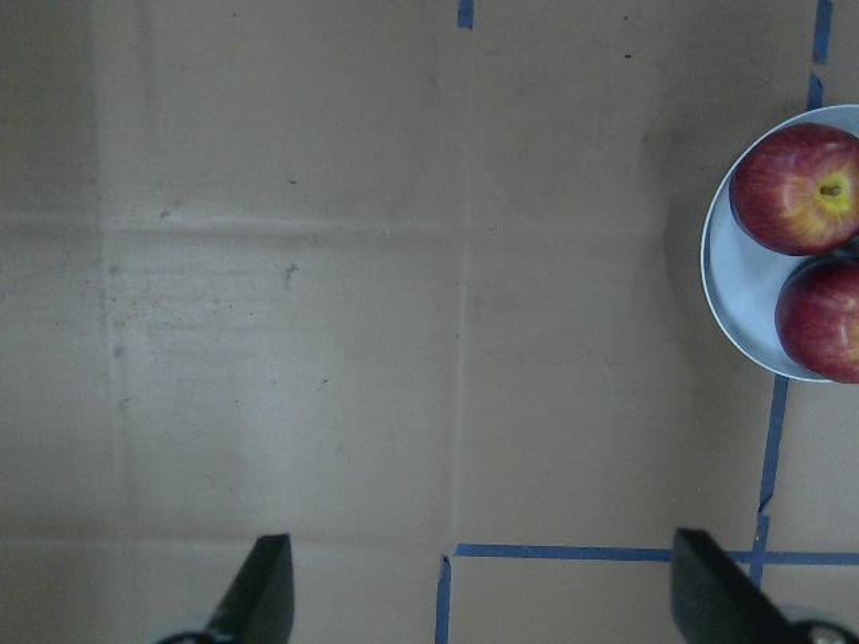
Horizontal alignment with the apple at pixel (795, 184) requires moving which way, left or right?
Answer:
right
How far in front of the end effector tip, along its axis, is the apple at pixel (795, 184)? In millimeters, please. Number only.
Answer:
210
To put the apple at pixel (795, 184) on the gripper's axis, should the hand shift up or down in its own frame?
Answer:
up
